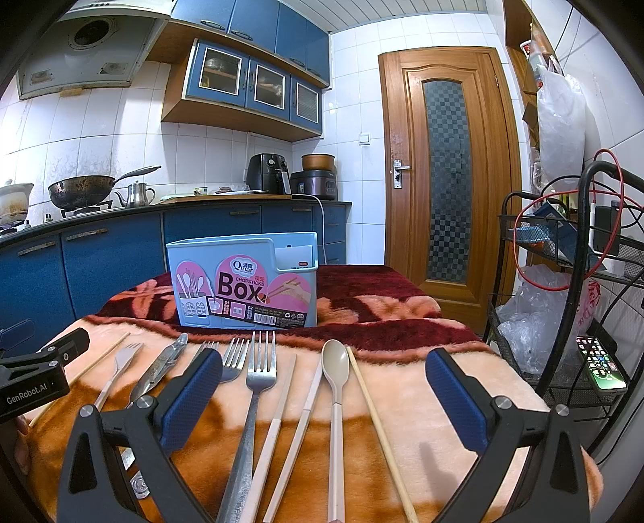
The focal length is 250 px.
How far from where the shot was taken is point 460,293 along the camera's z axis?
4.329 ft

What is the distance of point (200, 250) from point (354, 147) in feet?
5.198

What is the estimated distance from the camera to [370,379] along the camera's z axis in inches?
7.54

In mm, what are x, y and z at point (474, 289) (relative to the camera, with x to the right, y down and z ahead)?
(909, 57, 1277)

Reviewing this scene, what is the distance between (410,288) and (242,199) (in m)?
0.803

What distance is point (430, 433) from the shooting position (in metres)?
0.127

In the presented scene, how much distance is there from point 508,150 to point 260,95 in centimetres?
146.1

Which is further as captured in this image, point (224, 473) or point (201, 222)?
point (201, 222)

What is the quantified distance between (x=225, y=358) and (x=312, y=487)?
0.152m

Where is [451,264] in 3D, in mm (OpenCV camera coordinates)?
(764, -91, 1326)

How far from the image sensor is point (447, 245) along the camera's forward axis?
1.313 meters

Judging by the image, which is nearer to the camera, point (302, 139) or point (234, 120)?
point (234, 120)

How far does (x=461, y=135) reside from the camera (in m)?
1.092

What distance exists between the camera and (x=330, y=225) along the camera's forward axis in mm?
1534

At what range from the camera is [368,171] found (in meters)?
1.520

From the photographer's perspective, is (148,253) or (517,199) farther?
(517,199)

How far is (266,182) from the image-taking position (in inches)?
50.68

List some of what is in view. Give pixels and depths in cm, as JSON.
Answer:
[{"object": "box", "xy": [246, 282], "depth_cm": 27.0}]
